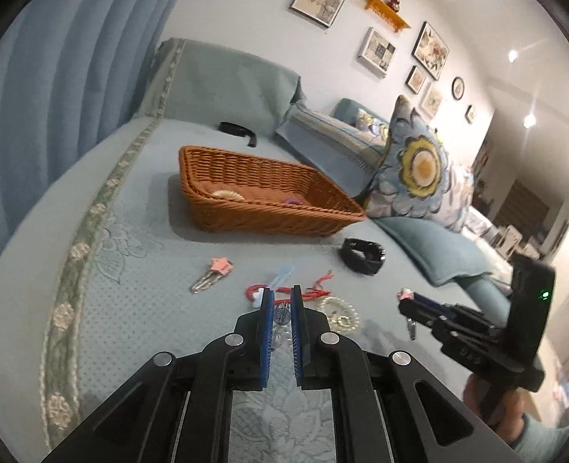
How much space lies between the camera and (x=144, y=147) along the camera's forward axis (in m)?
0.466

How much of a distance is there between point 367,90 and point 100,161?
1.727 metres

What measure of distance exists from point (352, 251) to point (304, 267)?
8.6 centimetres

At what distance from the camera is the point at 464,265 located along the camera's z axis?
52.8 cm

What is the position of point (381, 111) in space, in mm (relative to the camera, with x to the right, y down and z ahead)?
(787, -973, 1573)

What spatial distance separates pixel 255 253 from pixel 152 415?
0.245 meters

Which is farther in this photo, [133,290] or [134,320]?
[133,290]

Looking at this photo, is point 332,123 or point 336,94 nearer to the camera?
point 332,123

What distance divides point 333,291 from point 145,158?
0.445 meters

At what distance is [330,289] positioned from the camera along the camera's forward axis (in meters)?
0.279

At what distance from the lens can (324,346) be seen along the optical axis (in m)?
0.073

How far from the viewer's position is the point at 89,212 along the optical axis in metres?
0.223

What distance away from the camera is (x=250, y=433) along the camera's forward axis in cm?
11.3

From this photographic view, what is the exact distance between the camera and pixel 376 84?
4.616 feet

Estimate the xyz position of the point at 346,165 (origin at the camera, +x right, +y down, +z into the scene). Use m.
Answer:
(0.211, -0.226, 0.749)

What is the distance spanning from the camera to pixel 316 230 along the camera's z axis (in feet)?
1.181

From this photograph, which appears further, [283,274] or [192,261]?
[283,274]

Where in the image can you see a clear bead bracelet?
(279, 318)

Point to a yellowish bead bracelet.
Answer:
(340, 311)

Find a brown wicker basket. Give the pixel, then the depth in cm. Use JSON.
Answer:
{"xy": [268, 214], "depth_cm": 27.6}
